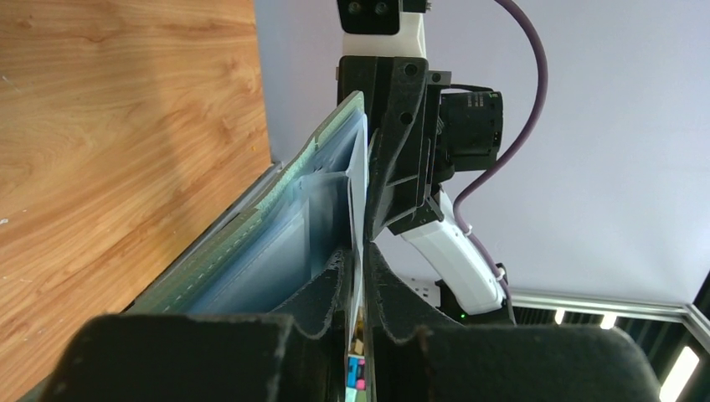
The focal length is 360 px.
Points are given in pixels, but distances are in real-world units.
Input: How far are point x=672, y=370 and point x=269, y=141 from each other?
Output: About 294.2cm, straight-line.
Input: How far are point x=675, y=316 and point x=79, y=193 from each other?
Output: About 109.3cm, straight-line.
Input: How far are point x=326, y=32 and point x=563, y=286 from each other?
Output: About 75.1cm, straight-line.
